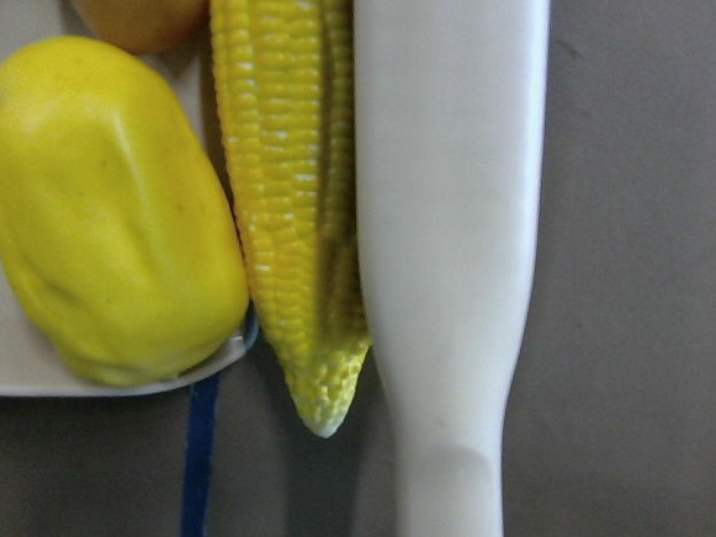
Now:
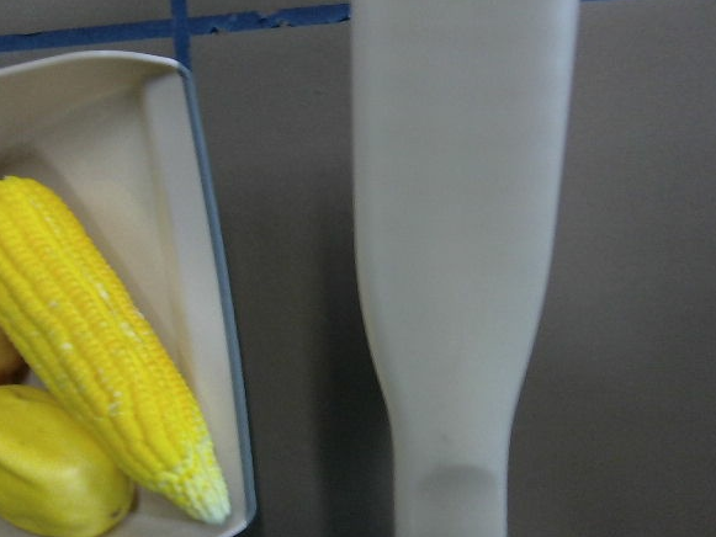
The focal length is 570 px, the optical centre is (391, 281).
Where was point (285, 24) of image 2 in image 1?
out of view
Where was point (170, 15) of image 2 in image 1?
out of view
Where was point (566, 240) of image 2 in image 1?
out of view
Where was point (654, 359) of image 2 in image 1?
out of view
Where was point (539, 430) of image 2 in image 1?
out of view
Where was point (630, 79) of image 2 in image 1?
out of view
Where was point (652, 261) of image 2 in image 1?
out of view
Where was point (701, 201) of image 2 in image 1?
out of view
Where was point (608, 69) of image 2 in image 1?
out of view
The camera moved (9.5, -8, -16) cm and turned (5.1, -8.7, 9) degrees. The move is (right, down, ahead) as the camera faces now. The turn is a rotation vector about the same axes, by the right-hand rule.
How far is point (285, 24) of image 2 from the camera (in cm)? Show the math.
Same point in image 1: out of view, so can't triangulate
Depth by eye: about 31.8 cm
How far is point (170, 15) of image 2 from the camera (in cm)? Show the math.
Same point in image 1: out of view, so can't triangulate
Depth by eye: about 32.3 cm
